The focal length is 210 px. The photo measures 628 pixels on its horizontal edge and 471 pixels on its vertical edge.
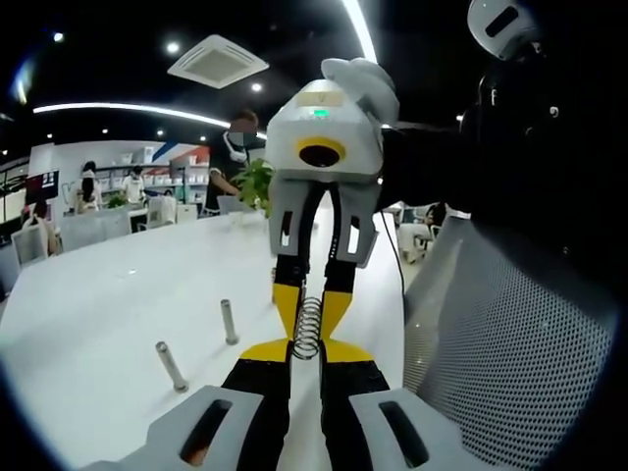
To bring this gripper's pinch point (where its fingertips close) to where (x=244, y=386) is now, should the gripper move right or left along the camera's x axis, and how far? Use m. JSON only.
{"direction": "left", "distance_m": 0.029}

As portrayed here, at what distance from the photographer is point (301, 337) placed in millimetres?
147

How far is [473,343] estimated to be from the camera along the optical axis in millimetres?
138

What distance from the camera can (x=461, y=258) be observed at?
0.231 meters

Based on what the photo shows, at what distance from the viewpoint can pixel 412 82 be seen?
223.1 cm

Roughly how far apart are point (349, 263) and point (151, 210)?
3189mm

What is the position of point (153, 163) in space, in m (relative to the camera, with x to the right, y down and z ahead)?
(-3.359, -1.708, 3.228)

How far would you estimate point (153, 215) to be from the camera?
231.1 cm

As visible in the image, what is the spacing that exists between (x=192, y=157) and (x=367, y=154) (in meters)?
5.004

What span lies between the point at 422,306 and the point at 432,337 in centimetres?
7.0

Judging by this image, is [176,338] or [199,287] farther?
[199,287]

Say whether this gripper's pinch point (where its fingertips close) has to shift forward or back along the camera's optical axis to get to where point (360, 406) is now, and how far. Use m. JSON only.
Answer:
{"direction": "back", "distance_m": 0.065}

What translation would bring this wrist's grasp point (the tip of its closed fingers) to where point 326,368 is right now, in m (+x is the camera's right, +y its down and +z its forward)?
(0.003, -0.004, -0.036)

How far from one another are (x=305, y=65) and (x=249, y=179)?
9.149 feet

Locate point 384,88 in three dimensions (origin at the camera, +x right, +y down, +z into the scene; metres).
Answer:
(0.040, -0.086, 0.087)

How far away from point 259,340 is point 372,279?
279 mm

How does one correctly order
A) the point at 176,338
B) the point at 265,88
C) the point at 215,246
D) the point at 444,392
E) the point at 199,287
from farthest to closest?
1. the point at 265,88
2. the point at 215,246
3. the point at 199,287
4. the point at 176,338
5. the point at 444,392

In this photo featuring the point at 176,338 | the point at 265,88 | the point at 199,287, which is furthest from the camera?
the point at 265,88

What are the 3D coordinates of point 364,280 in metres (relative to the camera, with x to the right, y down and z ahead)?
(0.111, 0.076, 0.421)

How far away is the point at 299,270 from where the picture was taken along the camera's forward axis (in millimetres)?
149

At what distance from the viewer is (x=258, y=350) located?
0.307ft

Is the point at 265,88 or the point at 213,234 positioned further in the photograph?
the point at 265,88

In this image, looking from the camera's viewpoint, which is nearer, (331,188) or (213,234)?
(331,188)

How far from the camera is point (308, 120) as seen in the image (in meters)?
0.090

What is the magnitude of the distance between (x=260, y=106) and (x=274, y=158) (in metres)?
4.407

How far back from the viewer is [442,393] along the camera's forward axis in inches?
5.21

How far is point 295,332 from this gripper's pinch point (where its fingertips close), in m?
0.037
